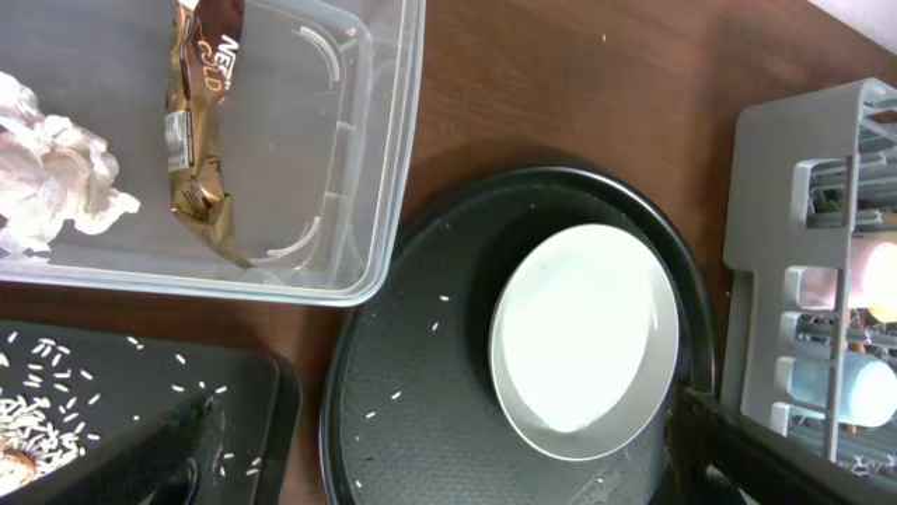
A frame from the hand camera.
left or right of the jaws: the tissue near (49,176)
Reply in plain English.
It's left for the tissue near (49,176).

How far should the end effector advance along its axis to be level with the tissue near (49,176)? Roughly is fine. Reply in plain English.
13 centimeters ahead.

